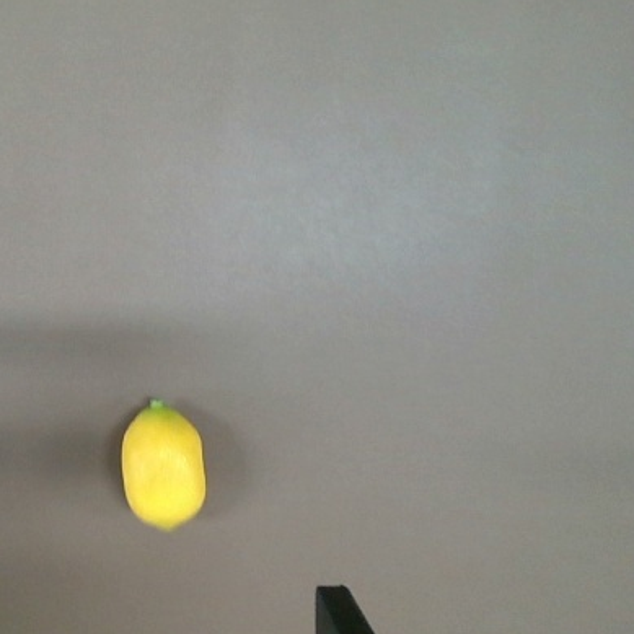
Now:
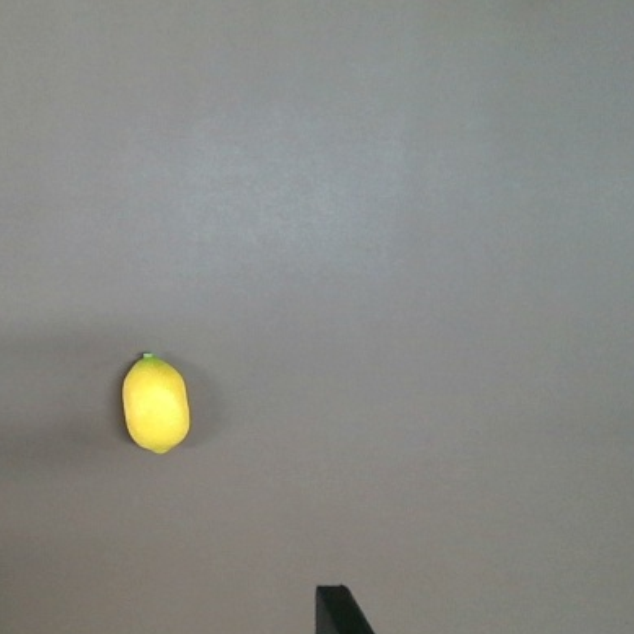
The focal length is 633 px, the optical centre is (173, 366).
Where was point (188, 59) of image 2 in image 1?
[224, 28]
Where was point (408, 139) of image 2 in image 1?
[507, 138]
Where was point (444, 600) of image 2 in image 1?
out of view
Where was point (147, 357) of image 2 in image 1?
[155, 406]
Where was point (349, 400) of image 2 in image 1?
[413, 470]
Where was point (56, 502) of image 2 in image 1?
[37, 576]
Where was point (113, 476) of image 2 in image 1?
[108, 549]
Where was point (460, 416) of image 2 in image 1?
[557, 498]
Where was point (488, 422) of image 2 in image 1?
[594, 509]
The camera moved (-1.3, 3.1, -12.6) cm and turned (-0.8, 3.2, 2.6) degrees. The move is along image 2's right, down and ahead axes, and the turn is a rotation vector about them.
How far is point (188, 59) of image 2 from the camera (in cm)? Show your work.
In image 1: (224, 28)
Lens distortion: small
Without the rotation = (224, 28) rotated by (0.8, -3.2, -2.6) degrees = (173, 16)
Disparity in y = 16 - 59 = -43 px
Pixels from centre = 16 - 366 = -350 px
Depth = (focal length × move down - pixels from centre × move ahead) / disparity = (633 × 3.1 - (-350) × (-12.6)) / (-43) = (1962.3 - 4410) / (-43) = -2447.7 / (-43) = 56.9 cm
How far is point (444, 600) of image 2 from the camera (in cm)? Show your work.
In image 1: out of view, so can't triangulate
Estimated depth ≈ 65.1 cm
